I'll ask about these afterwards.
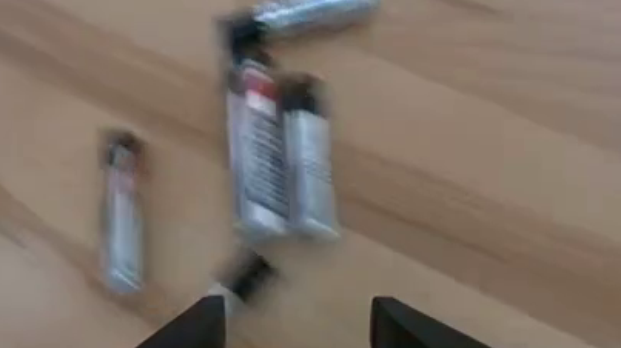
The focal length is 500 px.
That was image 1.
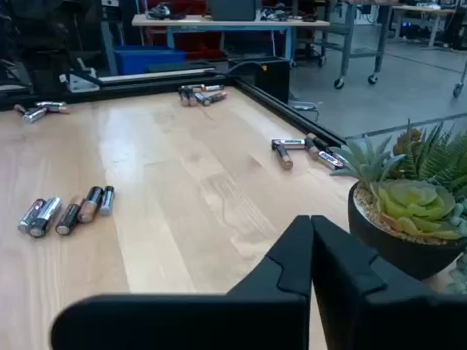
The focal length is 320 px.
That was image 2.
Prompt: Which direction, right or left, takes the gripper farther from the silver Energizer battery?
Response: Right.

